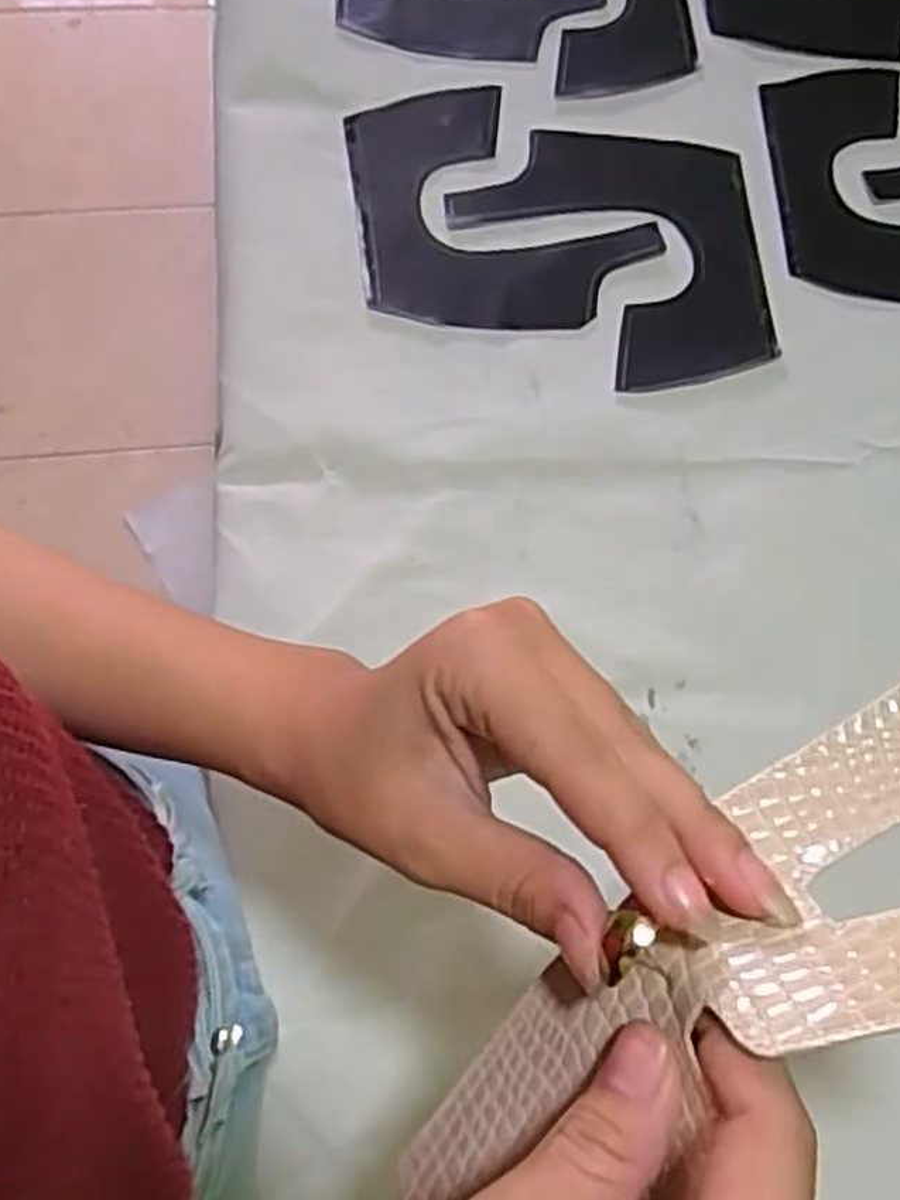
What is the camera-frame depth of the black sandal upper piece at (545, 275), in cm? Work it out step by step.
Edge pixels: (351, 181), (769, 300)
Real size across the line of sight ≈ 26.0 cm
Size in pixels = √((769 - 351)² + (300 - 181)²) = 435 px
Focal length ≈ 1000 px
Distance from the camera = focal length · real size / size in pixels = 1000 · 26.0 / 435 = 59.8 cm
